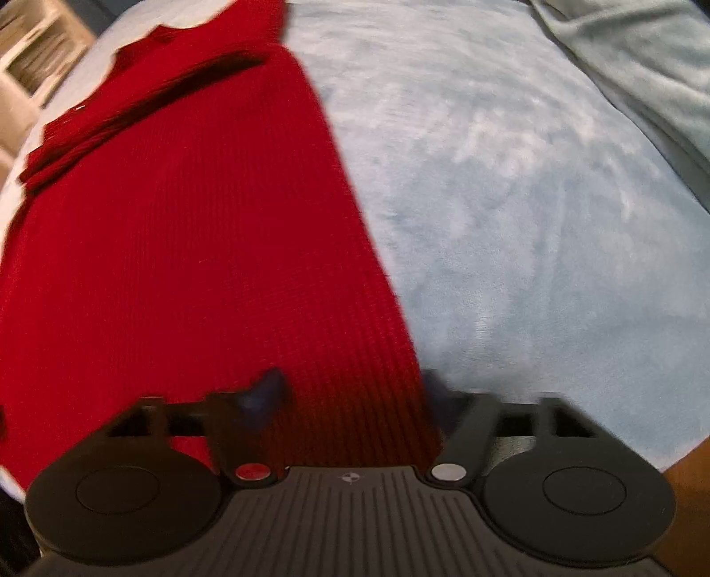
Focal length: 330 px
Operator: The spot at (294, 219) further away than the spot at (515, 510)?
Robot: Yes.
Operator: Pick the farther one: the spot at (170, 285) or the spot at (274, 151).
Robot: The spot at (274, 151).
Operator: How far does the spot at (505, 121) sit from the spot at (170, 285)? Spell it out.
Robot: Twenty-four centimetres.
